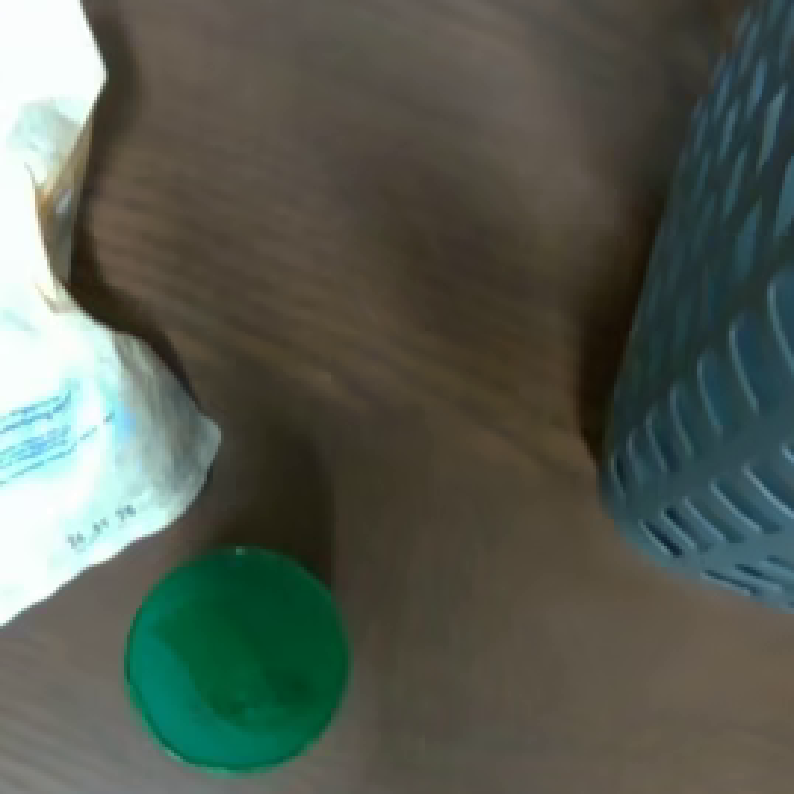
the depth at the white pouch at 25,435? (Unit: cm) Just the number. 33.2
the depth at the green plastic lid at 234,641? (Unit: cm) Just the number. 27.9
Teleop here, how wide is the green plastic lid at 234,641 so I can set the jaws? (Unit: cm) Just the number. 6.4
